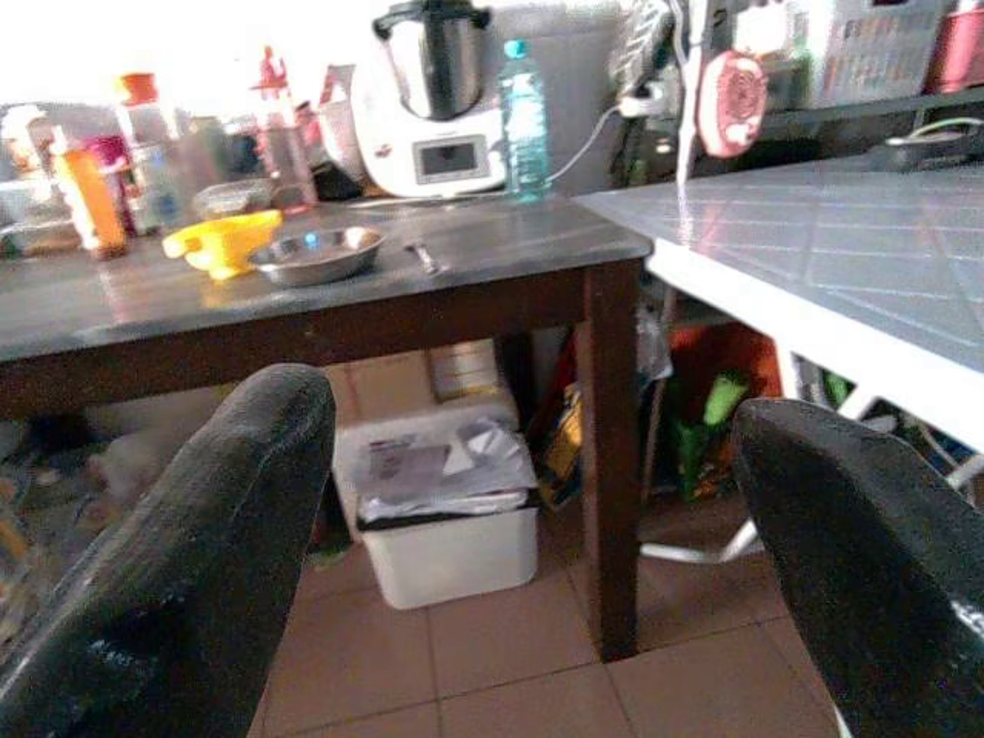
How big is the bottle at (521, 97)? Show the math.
Actual span: about 21.8 cm
Endpoints: (518, 40), (529, 198)
Span in pixels = sqrt((529 - 518)^2 + (198 - 40)^2) = 158 px
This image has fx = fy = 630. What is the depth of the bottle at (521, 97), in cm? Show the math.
Depth = focal length * actual span / span in pixels = 630 * 21.8 / 158 = 86.9 cm
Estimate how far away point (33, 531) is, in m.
1.087
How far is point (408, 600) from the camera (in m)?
1.148
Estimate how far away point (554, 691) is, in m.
0.982
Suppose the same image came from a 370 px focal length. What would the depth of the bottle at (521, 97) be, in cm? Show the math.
Depth = focal length * actual span / span in pixels = 370 * 21.8 / 158 = 51.1 cm
